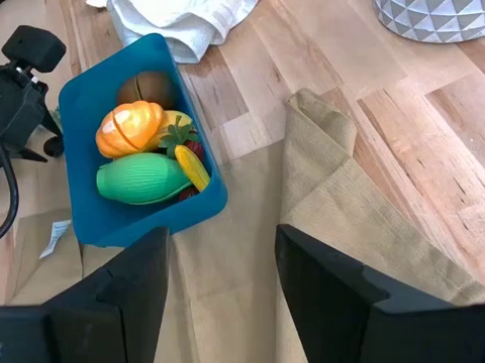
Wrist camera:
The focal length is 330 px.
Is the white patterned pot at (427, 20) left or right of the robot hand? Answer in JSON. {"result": "right"}
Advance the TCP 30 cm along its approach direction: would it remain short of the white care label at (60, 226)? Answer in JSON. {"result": false}
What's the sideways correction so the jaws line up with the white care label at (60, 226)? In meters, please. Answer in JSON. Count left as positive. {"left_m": 0.159}
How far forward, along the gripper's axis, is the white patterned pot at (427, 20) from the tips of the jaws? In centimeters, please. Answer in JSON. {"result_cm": 19.4}
